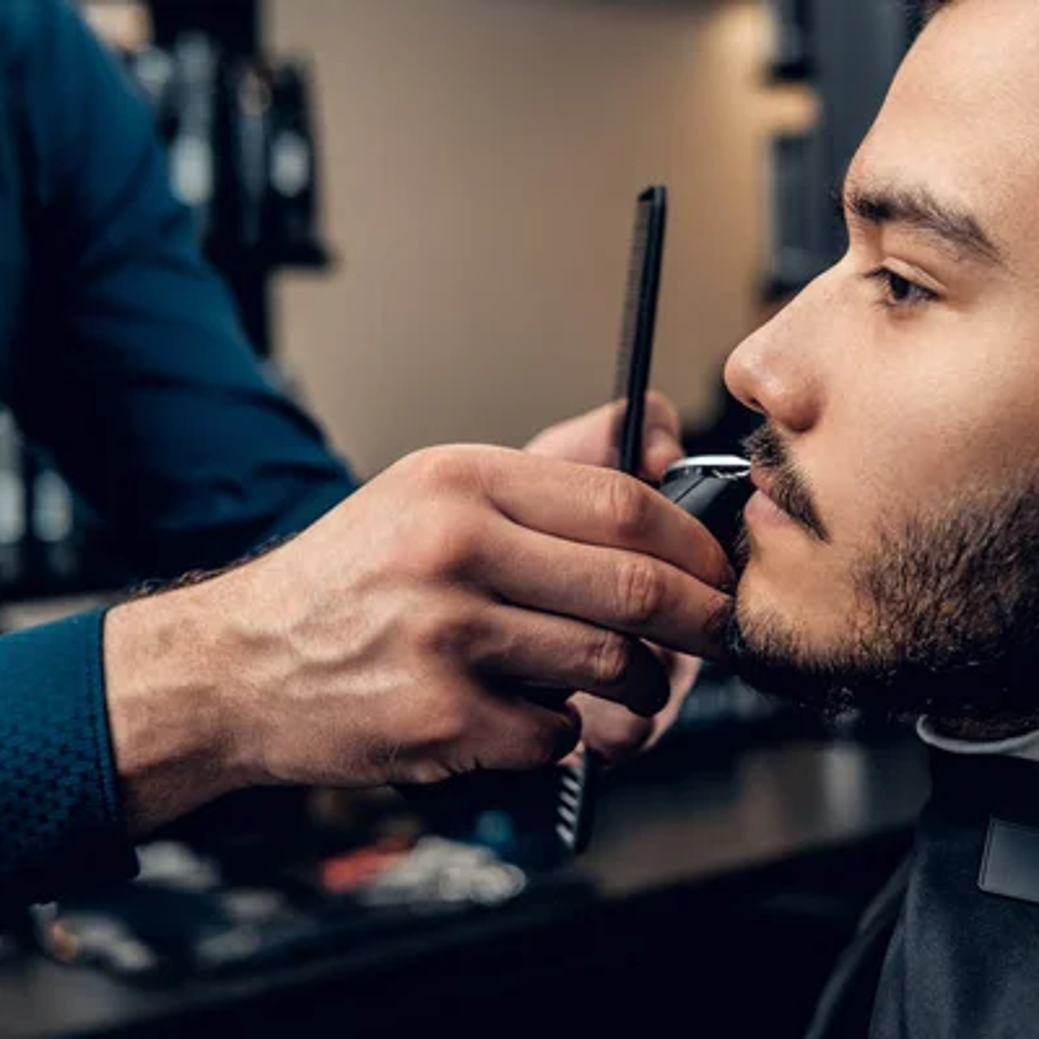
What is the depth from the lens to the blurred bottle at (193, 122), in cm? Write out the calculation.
Edges: (201, 33), (200, 225)
Real size across the line of sight ≈ 32.5 cm
Size in pixels = sqrt((201 - 200)^2 + (225 - 33)^2) = 192 px
Focal length ≈ 1670 px
Distance from the camera = focal length * real size / size in pixels = 1670 * 32.5 / 192 = 282.7 cm
